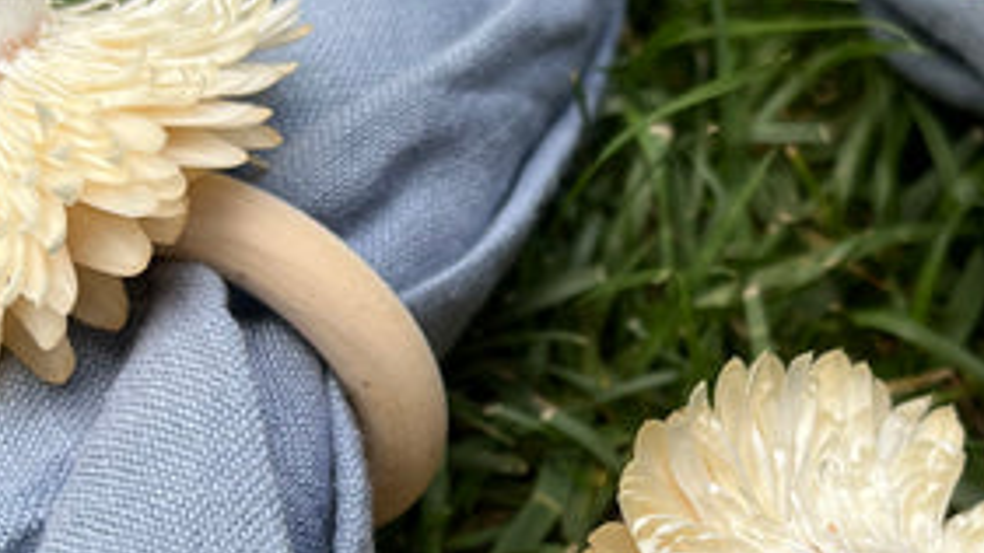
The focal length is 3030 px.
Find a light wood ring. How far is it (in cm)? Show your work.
Location: (330, 323)
Edges: (215, 173), (439, 463)
Size in the image = √((439 − 215)² + (463 − 173)²) = 366 px
Real size ≈ 3.2 cm
Distance = focal length × real size ÷ size in the image = 3030 × 3.2 ÷ 366 = 26.5 cm
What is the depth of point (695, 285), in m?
0.324
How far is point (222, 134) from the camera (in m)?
0.261
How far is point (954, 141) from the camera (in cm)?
33.5
